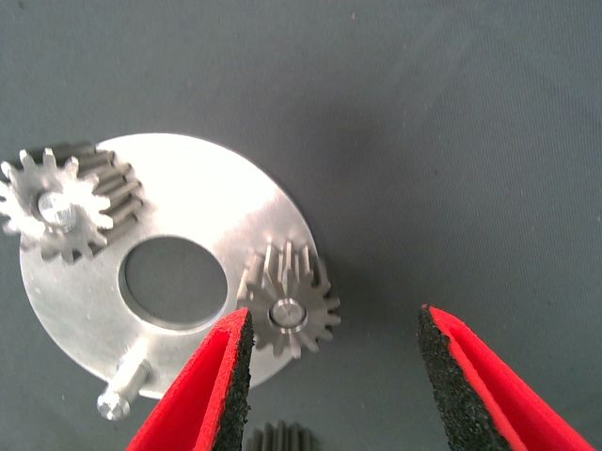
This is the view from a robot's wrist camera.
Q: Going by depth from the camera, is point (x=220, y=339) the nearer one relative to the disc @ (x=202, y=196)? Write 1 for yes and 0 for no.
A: 1
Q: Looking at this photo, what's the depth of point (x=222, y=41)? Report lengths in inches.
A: About 5 in
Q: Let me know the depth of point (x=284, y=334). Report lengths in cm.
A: About 14 cm
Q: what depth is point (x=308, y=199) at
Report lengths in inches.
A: About 6 in
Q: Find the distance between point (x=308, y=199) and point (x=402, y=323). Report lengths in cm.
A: About 8 cm
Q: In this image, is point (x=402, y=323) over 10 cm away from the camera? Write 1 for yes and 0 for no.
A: 1
